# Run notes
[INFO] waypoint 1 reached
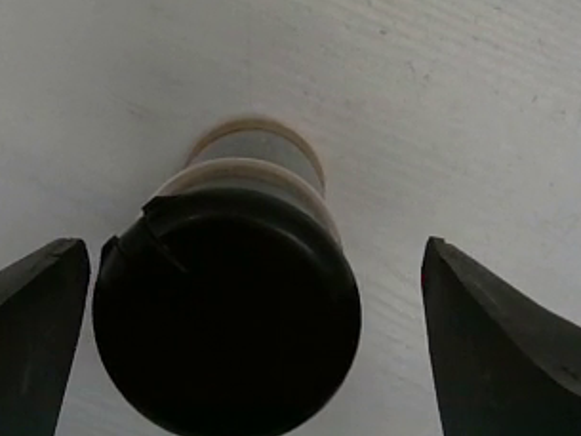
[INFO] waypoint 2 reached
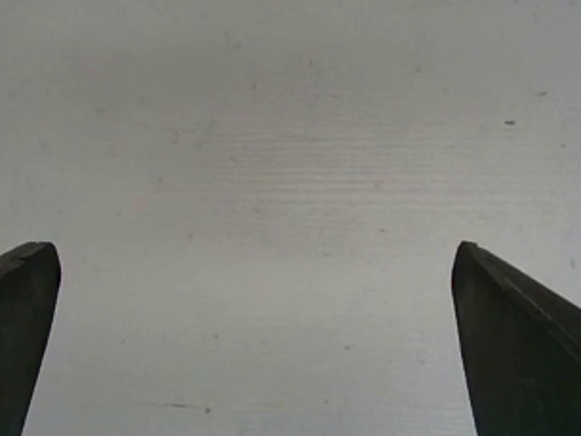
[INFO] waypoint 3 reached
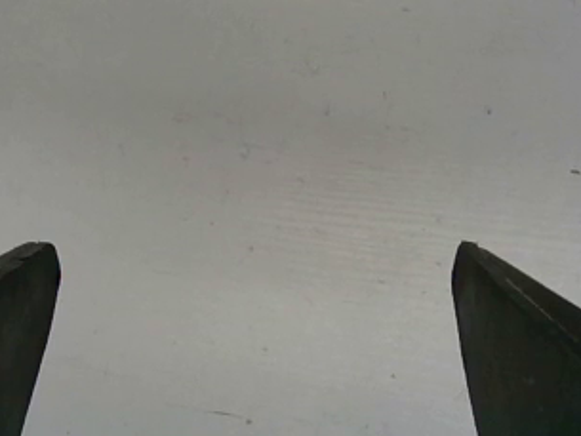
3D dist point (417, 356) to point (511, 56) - 0.160 metres
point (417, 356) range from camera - 0.364 metres
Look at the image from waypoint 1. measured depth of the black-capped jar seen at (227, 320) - 0.109 metres
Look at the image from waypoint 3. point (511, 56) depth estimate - 0.381 metres
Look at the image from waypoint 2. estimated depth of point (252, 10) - 0.372 metres
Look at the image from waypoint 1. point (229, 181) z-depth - 0.115 metres
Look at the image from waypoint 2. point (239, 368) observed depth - 0.361 metres
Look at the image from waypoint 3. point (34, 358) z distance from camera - 0.140 metres
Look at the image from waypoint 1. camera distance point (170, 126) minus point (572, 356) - 0.117 metres
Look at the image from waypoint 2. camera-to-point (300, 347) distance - 0.361 metres
